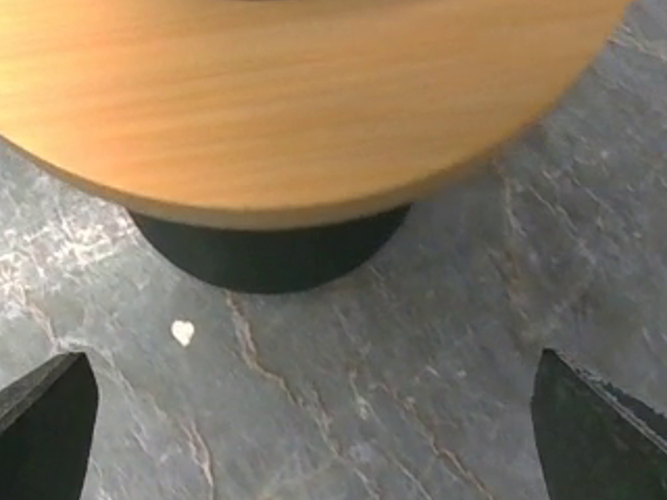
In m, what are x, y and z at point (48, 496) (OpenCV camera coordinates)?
(-0.040, 0.034, 0.124)

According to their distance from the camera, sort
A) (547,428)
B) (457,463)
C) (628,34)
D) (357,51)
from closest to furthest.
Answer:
1. (357,51)
2. (547,428)
3. (457,463)
4. (628,34)

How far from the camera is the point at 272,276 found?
249 millimetres

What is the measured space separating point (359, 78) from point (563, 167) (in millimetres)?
163

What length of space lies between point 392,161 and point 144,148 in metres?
0.033

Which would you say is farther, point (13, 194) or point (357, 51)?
point (13, 194)

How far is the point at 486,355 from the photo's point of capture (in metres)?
0.258

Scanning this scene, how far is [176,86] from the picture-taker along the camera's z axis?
0.121 m

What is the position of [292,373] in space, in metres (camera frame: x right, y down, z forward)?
(-0.012, 0.035, 0.256)

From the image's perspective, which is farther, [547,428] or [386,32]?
[547,428]

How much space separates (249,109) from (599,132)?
17.9cm

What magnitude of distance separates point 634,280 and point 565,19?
156 millimetres

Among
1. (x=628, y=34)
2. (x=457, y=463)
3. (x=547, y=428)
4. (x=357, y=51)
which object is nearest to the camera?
(x=357, y=51)

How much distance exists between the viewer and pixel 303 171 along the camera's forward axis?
119 mm

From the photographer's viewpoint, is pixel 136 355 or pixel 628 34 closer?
pixel 136 355

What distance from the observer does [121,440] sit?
9.86 inches

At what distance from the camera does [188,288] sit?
0.854 feet

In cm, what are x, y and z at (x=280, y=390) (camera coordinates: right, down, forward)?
(-1.5, 4.0, 25.5)

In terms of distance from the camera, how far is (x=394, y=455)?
0.825 ft

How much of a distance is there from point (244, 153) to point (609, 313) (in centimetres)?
17.2

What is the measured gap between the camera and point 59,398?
130 millimetres

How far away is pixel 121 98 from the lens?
12.1 cm

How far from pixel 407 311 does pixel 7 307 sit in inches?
4.55
